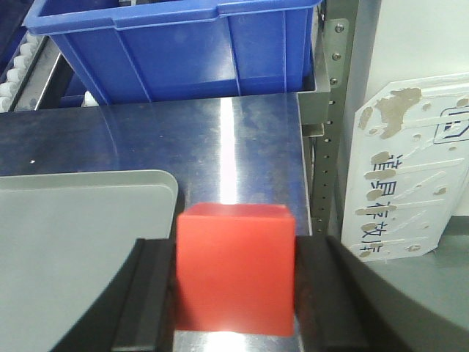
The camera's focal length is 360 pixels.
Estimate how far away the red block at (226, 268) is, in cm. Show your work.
True span ≈ 3.3 cm
Opposite edges: (177, 268), (293, 270)
Span in pixels = sqrt((293 - 177)^2 + (270 - 268)^2) = 116 px
Depth = focal length * true span / span in pixels = 360 * 3.3 / 116 = 10.2 cm
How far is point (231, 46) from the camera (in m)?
0.447
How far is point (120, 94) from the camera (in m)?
0.527
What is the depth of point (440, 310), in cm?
106.1
